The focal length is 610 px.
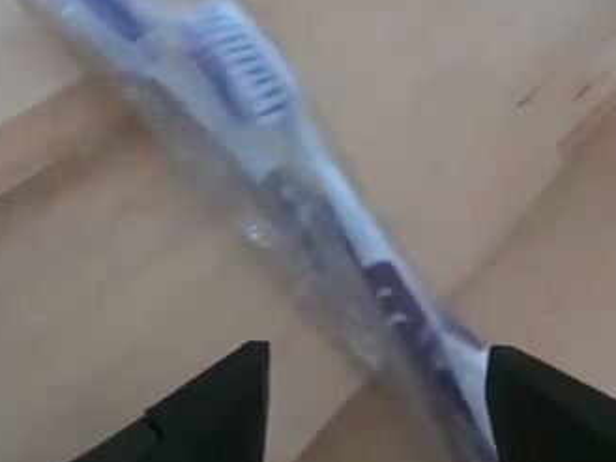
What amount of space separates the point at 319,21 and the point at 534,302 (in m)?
0.094

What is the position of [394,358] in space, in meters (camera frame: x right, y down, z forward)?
(0.020, 0.029, 0.136)

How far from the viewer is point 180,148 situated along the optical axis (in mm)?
141

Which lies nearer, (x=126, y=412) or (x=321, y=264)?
(x=126, y=412)

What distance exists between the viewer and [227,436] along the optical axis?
0.074 metres

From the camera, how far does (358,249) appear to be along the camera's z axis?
143 mm

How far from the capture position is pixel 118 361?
119 millimetres

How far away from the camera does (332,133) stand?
0.154m

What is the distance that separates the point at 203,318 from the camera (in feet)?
0.416

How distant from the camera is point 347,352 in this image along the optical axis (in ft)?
0.437

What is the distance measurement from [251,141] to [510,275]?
74 millimetres

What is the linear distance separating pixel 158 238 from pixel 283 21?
71mm

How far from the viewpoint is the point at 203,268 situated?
0.430ft

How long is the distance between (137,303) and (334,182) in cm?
5.4

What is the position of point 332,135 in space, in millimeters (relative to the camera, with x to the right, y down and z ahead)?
(6, -24, 154)

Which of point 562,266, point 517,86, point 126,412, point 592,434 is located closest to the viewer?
point 592,434

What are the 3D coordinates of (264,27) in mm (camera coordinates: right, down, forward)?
(-11, -53, 161)

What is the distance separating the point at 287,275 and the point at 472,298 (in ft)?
0.155

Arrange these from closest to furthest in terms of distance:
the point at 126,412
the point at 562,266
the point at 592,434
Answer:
the point at 592,434
the point at 126,412
the point at 562,266

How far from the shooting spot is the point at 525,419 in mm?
87

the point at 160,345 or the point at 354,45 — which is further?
the point at 354,45

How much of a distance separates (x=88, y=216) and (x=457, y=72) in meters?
0.109

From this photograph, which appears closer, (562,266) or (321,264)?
(321,264)
